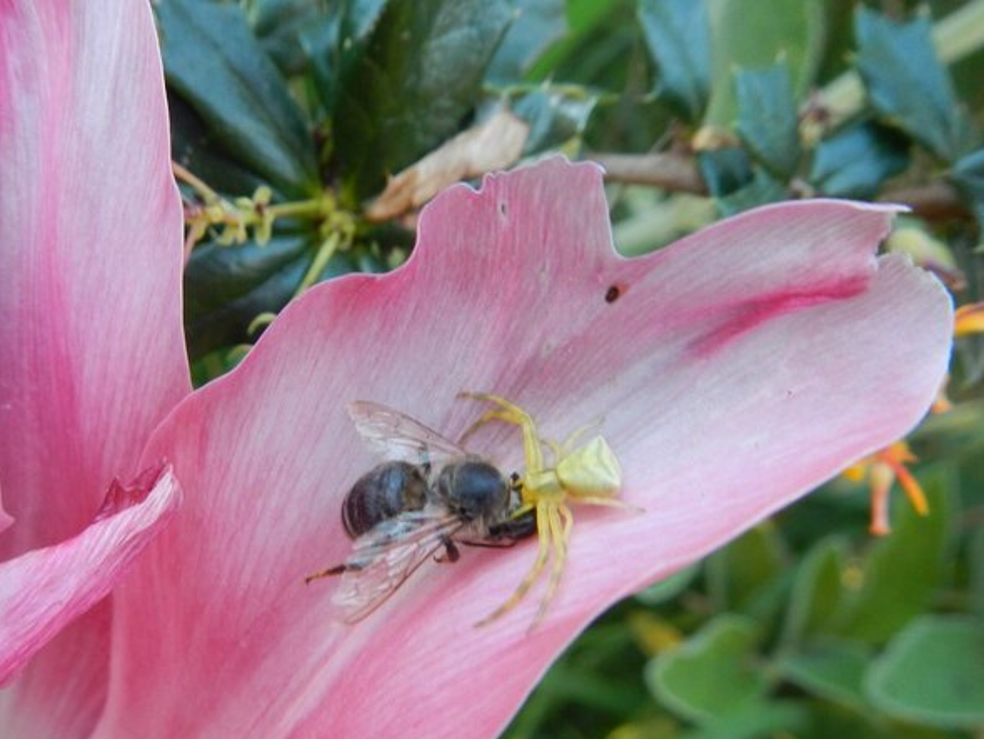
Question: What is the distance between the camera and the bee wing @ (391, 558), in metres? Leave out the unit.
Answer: 0.160

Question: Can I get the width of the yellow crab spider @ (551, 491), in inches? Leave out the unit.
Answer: 0.4

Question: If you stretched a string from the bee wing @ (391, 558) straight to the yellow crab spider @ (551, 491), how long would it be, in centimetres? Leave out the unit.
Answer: 1.3

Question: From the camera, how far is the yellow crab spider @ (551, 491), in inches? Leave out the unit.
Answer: 6.1

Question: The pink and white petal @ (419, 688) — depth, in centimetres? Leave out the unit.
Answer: 14.9

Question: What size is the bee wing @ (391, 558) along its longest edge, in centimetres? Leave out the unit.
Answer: 1.0

